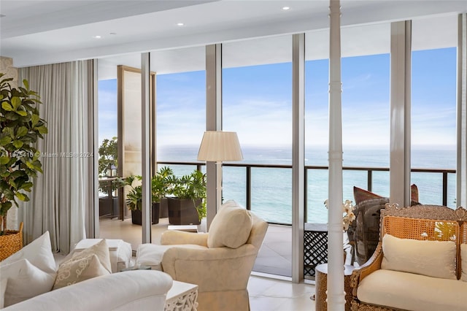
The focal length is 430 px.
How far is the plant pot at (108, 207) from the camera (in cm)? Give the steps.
Opposite edges: (108, 196), (108, 217)
Real size ≈ 26.4 cm
Size in pixels = 217 - 196 = 21 px
Distance from the camera = focal length × real size / size in pixels = 430 × 26.4 / 21 = 540.6 cm
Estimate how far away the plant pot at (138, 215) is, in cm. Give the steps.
Opposite edges: (131, 213), (159, 213)
Real size ≈ 34.6 cm
Size in pixels = 159 - 131 = 28 px
Distance from the camera = focal length × real size / size in pixels = 430 × 34.6 / 28 = 531.4 cm
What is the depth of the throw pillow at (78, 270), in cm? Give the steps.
Opposite edges: (52, 289), (110, 272)
Real size ≈ 27.3 cm
Size in pixels = √((110 - 52)² + (289 - 272)²) = 60 px
Distance from the camera = focal length × real size / size in pixels = 430 × 27.3 / 60 = 195.7 cm
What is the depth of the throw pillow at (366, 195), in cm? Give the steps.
Opposite edges: (356, 204), (383, 197)
Real size ≈ 25.9 cm
Size in pixels = √((383 - 356)² + (204 - 197)²) = 28 px
Distance from the camera = focal length × real size / size in pixels = 430 × 25.9 / 28 = 397.8 cm
